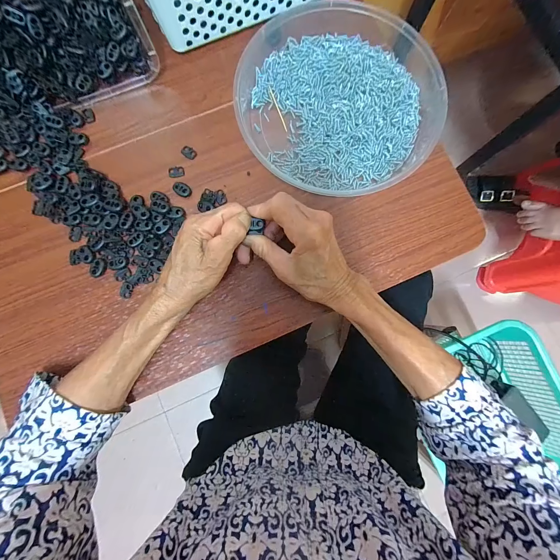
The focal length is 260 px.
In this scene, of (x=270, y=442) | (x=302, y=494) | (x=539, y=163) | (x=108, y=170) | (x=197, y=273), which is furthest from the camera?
(x=539, y=163)

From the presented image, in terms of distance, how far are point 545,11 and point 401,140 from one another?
1.251 ft

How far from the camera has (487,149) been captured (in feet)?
1.84

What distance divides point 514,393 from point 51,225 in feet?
2.84

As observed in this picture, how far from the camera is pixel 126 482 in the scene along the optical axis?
0.75m

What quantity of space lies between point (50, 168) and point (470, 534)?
0.57 metres

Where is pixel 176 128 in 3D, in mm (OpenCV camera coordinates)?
(-131, -192, 333)

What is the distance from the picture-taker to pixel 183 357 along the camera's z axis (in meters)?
0.29

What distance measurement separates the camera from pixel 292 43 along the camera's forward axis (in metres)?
0.34

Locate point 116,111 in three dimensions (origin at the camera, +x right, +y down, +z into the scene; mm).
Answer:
(-210, -216, 339)

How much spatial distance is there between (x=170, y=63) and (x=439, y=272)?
0.95 meters

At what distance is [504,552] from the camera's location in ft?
0.64

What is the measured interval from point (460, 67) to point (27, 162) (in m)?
1.39

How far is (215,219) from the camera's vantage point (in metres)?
0.25

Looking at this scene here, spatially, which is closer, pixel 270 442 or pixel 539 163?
pixel 270 442

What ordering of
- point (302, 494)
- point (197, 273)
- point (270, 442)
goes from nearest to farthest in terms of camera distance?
point (197, 273) → point (302, 494) → point (270, 442)

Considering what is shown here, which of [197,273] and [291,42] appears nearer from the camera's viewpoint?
[197,273]

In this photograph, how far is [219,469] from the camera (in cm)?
32.9

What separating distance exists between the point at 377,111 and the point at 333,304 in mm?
240

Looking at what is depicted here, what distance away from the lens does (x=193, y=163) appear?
0.33 metres

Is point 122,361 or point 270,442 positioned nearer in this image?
point 122,361

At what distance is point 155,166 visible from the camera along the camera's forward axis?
32.2 cm

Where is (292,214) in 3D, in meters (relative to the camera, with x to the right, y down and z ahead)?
(0.012, -0.059, 0.238)
